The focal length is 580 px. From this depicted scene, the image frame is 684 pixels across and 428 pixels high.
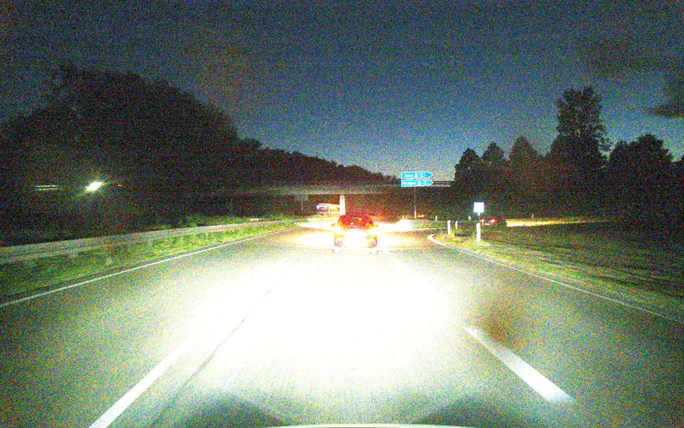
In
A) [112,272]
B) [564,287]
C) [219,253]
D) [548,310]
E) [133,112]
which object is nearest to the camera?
[548,310]

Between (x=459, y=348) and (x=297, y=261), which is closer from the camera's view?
(x=459, y=348)

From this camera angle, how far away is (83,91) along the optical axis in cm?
7029

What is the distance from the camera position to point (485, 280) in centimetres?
1373

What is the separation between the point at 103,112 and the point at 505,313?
212 feet

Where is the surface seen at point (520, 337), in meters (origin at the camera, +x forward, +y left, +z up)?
(7.30, -2.19, -1.54)

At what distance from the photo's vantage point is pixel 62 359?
5.86 metres

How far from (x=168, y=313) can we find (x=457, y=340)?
4.30 m

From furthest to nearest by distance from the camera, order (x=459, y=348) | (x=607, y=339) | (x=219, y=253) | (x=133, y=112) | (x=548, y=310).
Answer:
1. (x=133, y=112)
2. (x=219, y=253)
3. (x=548, y=310)
4. (x=607, y=339)
5. (x=459, y=348)

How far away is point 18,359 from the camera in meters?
5.85

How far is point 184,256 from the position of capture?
19.1 m

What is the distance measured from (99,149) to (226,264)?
190ft

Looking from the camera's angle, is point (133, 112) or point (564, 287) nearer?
point (564, 287)

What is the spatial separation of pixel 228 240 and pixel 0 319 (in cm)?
2101

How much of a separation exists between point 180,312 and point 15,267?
587 cm

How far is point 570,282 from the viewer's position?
13.5m

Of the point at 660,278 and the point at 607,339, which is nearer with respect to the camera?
the point at 607,339

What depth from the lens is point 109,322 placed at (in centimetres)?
803

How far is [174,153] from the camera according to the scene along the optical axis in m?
68.6

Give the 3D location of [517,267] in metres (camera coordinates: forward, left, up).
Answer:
(17.37, -5.12, -1.63)

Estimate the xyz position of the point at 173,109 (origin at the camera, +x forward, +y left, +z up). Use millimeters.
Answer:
(69901, 21127, 11649)

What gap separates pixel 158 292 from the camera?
35.5 ft

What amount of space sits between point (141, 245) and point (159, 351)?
16096 mm
